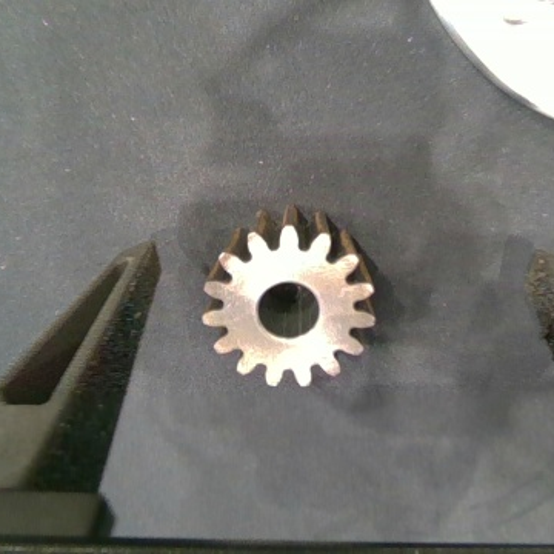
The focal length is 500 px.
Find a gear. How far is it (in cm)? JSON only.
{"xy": [290, 307], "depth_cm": 13.7}
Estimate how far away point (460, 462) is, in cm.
16.9
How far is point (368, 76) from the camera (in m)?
0.127
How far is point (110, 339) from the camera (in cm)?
9.4
